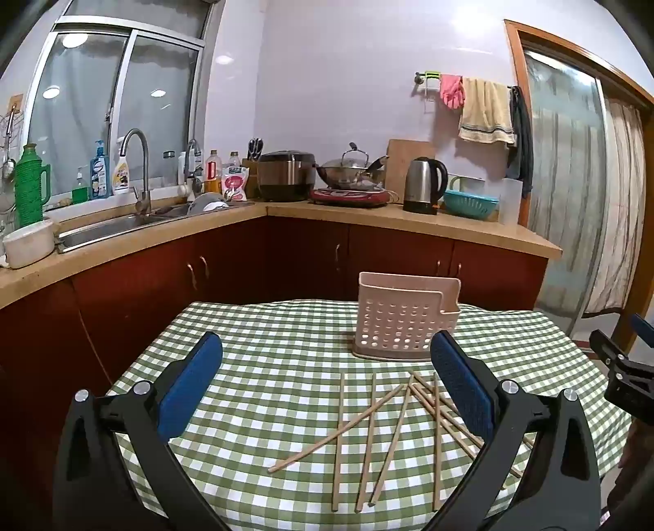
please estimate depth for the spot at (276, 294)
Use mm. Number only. 1122
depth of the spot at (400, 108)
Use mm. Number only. 1150
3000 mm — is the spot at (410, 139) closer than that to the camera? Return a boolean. True
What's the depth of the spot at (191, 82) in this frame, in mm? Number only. 1134
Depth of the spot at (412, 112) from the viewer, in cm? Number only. 113.2
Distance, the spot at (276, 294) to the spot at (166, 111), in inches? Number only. 50.7
